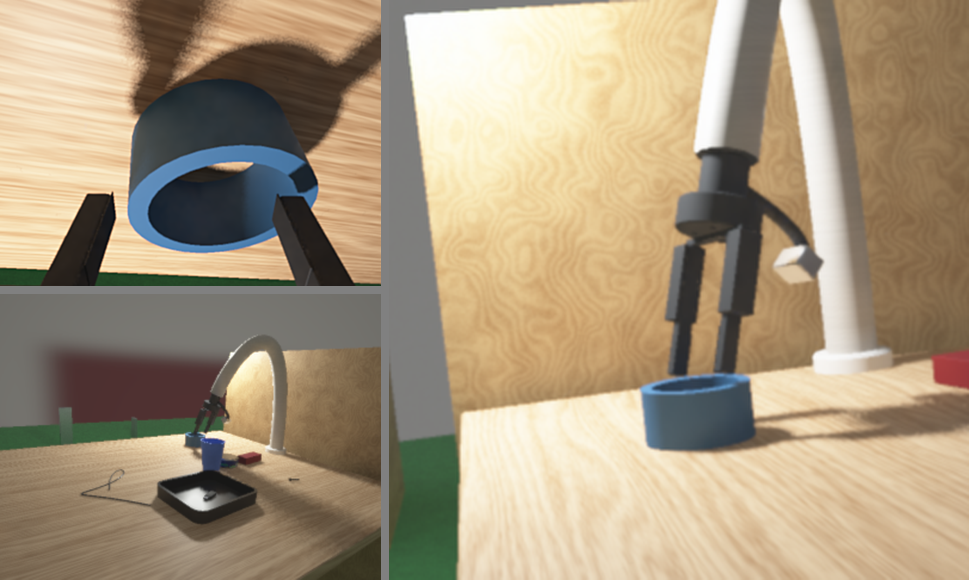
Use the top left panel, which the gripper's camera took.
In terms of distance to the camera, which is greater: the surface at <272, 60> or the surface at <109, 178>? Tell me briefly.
That's the surface at <109, 178>.
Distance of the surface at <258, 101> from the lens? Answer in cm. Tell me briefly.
Its depth is about 14.2 centimetres.
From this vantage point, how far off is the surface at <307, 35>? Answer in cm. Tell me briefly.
13.7 centimetres.
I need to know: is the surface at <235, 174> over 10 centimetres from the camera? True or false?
True
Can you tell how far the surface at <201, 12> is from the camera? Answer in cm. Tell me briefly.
About 12.5 centimetres.
